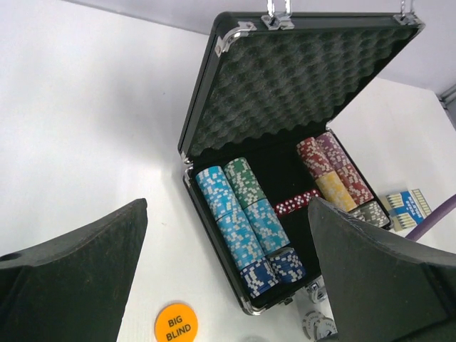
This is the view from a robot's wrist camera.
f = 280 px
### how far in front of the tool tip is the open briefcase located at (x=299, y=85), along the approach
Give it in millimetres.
about 236 millimetres

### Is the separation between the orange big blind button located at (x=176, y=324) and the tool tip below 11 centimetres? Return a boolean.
false

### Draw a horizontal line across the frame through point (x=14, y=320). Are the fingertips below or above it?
above

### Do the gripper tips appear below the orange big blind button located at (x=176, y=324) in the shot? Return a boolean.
false

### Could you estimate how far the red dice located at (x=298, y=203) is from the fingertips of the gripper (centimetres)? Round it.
about 29 centimetres

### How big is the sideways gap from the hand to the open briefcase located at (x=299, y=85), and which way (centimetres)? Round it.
9 centimetres to the right

